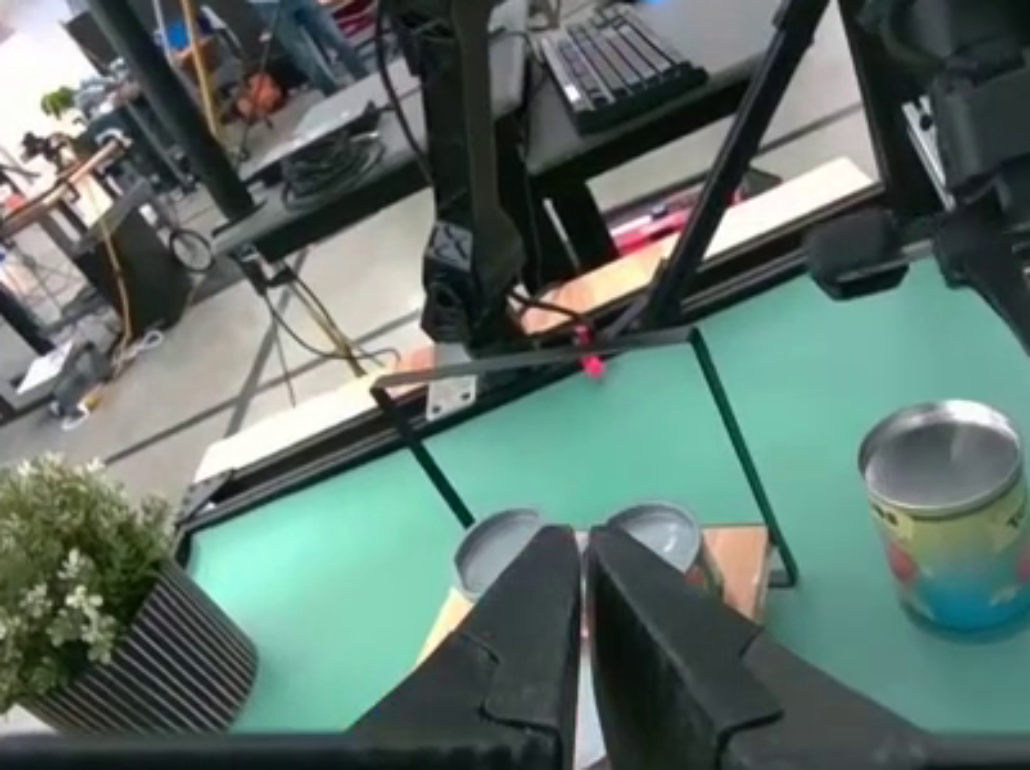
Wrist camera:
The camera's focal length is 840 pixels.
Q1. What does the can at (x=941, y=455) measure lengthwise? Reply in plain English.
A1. The longest visible dimension of the can at (x=941, y=455) is 10.8 centimeters.

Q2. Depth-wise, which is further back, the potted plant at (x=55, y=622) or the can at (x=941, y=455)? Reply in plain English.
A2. Of the potted plant at (x=55, y=622) and the can at (x=941, y=455), the one with the larger depth is the potted plant.

